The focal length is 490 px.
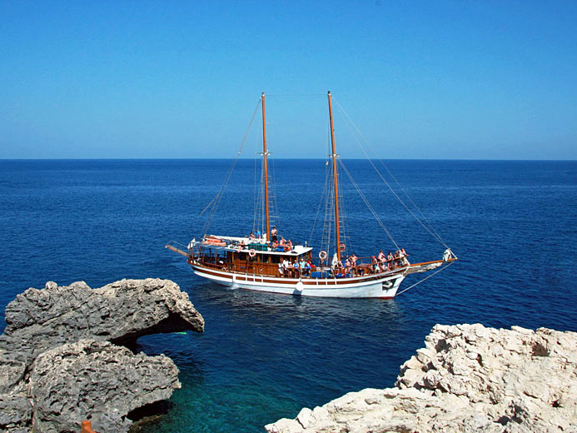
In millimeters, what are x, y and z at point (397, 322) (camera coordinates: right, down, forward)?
(8137, 7931, 36573)

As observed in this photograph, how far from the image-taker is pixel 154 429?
21.4 meters

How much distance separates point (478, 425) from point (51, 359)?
1573 centimetres

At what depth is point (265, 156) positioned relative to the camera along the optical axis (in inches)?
1981

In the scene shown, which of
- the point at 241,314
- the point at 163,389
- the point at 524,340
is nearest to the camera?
the point at 524,340

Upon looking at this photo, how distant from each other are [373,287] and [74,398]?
28351 mm

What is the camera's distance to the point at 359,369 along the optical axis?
93.4 ft

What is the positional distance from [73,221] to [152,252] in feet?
91.5

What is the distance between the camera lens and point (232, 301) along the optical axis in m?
41.8

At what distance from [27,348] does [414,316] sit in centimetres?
2719

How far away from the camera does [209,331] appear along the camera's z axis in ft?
112

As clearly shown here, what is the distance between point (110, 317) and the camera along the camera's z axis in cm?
2372

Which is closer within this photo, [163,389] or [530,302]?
[163,389]

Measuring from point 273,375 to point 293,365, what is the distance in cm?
180

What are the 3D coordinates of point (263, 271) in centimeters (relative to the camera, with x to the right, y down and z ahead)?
(-231, 512, 4502)

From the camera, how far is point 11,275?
149 ft

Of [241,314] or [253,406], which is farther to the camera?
[241,314]

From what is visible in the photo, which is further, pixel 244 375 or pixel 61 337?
pixel 244 375

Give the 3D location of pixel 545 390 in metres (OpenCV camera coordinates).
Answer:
(7.29, 4.92, 13.97)

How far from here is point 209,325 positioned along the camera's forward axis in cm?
3520

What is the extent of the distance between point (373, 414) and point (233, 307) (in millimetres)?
27627

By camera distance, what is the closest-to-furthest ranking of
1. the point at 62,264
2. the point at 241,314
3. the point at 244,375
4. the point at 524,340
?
the point at 524,340, the point at 244,375, the point at 241,314, the point at 62,264

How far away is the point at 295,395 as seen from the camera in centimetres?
2520
